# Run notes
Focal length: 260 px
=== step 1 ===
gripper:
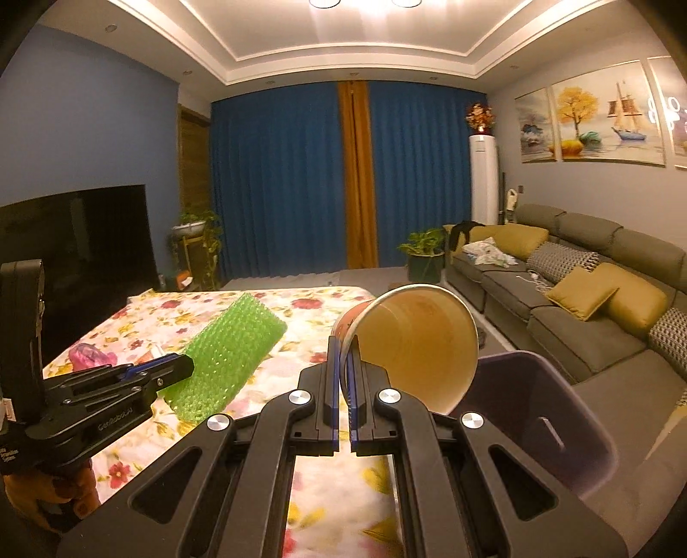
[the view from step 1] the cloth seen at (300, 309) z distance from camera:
0.62 m
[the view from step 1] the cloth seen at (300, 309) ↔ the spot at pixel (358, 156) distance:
2.73 m
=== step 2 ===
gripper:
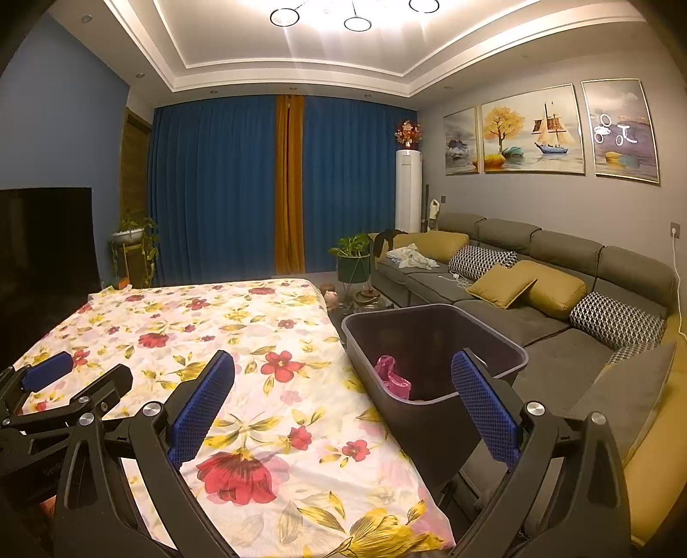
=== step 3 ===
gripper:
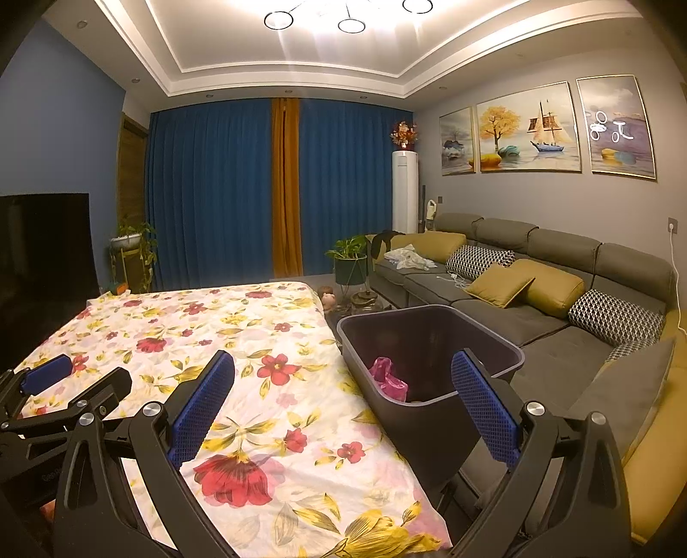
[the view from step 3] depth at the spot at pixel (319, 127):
2.99 m
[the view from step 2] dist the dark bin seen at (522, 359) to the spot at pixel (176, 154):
3.58 m
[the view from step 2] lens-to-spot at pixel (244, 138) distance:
2.74 m
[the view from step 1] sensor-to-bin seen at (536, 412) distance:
0.25 m
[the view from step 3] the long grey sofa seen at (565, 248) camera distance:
1.40 m
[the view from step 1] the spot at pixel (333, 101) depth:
2.66 m
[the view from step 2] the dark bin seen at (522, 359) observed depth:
0.30 m
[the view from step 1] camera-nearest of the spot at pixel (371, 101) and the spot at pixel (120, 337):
the spot at pixel (120, 337)
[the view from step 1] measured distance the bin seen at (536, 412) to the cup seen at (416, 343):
0.27 m
